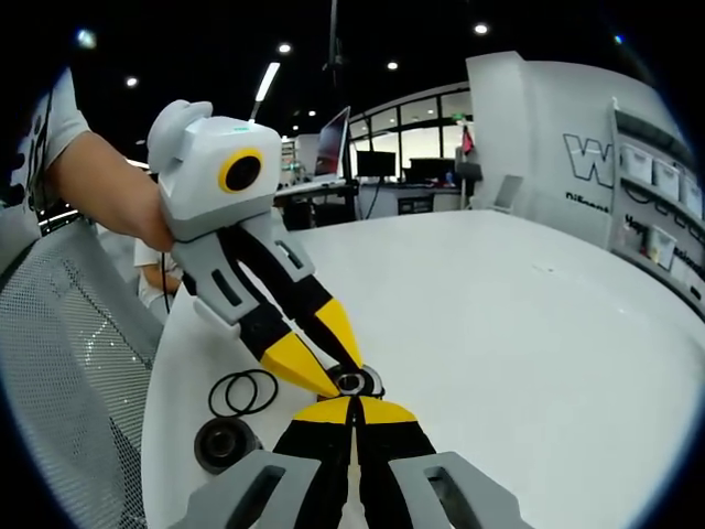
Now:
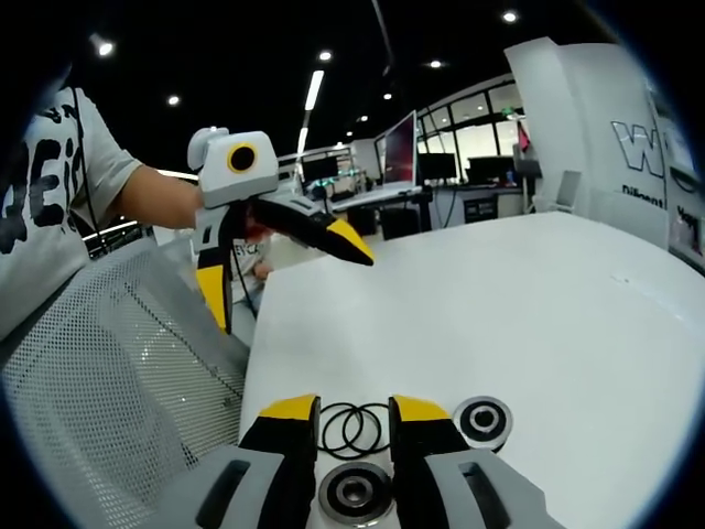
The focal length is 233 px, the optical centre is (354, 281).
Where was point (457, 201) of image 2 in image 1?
[392, 198]
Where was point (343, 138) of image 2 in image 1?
[288, 131]
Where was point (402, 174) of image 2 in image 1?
[330, 168]
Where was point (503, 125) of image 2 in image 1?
[450, 129]
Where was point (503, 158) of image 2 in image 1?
[445, 160]
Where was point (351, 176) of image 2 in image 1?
[291, 170]
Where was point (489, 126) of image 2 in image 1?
[436, 129]
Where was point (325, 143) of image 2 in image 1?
hidden
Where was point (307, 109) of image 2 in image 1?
[258, 100]
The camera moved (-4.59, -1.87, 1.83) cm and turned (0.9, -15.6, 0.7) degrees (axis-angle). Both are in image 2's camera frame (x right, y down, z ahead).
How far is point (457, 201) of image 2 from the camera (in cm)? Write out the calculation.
Match in image 1: (392, 198)
Lens distortion: too large to triangulate
Estimated depth ~ 169.6 cm
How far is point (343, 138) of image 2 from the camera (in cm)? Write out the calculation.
Match in image 1: (288, 131)
Lens distortion: too large to triangulate
Estimated depth ~ 425.0 cm
